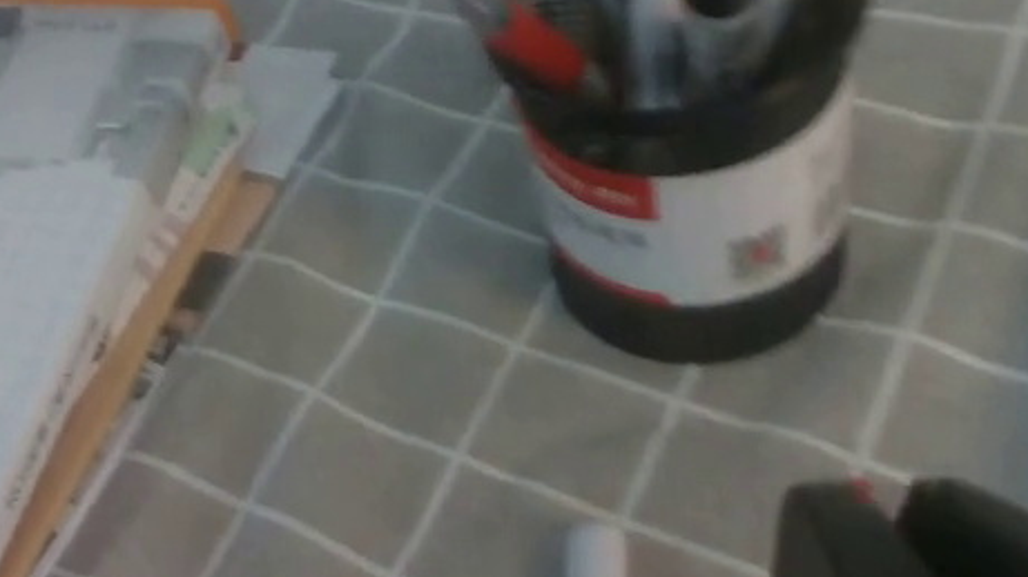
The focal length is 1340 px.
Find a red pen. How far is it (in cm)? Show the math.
Location: (505, 25)
Endpoints: (519, 68), (547, 22)
Span in pixels = √((547 - 519)² + (68 - 22)²) = 54 px
True span ≈ 1.2 cm
Distance = focal length · true span / span in pixels = 1340 · 1.2 / 54 = 29.8 cm
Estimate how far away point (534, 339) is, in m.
0.388
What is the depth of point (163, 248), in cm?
40.9
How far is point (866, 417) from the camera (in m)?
0.352
